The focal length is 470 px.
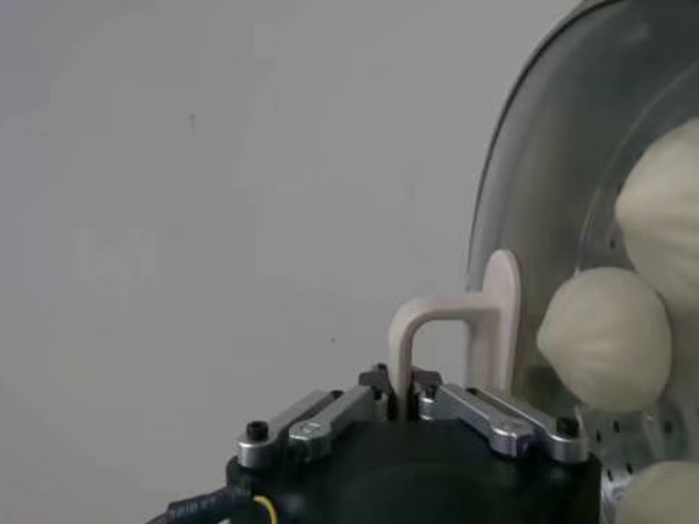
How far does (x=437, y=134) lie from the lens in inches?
18.40

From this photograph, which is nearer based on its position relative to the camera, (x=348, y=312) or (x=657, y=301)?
(x=657, y=301)

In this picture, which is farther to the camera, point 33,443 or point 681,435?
point 33,443

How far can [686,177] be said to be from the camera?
15.7 cm

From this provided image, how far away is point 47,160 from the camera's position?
1.564 ft

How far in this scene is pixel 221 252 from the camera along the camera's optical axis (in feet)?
1.599

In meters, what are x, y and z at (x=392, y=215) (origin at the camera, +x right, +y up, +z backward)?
(0.045, 0.047, -0.482)

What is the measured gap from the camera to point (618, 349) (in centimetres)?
21.7

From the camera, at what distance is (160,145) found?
0.472 m

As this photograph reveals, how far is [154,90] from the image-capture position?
1.522ft

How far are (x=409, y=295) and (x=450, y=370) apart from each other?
0.318 ft

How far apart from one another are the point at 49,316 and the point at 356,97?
0.389 m

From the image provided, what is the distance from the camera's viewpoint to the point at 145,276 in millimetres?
492

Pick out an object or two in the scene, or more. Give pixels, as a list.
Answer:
- glass cover (526, 157)

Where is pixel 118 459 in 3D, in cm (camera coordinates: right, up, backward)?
(-25.3, -21.6, -52.1)

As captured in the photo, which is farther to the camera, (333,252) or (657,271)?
(333,252)

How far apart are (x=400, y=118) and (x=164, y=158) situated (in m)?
0.238

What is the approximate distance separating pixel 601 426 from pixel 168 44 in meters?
0.486
